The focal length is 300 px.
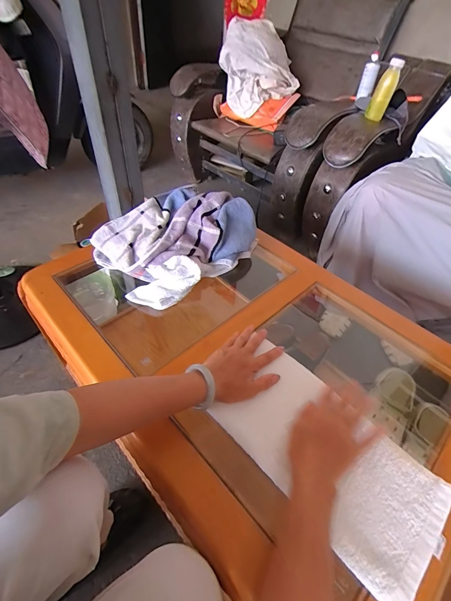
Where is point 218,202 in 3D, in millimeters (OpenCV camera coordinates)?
(-17, -229, 710)

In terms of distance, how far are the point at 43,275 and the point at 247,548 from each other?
2.115ft

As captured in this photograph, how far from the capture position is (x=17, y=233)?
1442 mm

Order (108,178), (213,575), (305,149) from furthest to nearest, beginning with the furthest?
(305,149), (108,178), (213,575)

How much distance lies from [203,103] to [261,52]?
0.330 metres

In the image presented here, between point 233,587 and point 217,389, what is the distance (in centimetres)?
22.5

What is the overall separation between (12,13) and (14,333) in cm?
120.4

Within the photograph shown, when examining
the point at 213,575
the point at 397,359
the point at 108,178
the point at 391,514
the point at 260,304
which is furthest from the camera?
the point at 397,359

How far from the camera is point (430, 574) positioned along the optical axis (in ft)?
1.200

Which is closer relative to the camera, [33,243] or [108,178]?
[108,178]

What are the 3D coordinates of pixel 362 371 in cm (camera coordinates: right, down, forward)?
(47.4, 24.5, 105.1)

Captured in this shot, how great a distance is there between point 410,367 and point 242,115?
1331 millimetres

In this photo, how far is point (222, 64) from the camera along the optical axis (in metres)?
1.397

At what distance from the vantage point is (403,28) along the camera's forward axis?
1.286 m

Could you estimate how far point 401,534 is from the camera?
380 millimetres

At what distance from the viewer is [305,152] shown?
1112 mm

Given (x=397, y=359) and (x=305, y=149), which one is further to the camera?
(x=305, y=149)

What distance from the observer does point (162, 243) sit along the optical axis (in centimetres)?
66.2

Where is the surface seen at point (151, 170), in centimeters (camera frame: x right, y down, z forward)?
(-45.7, -80.0, 187.5)

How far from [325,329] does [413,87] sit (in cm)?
99.6

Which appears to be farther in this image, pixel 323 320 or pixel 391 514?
pixel 323 320

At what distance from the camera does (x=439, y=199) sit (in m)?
0.831

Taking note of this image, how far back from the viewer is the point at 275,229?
1.410 metres
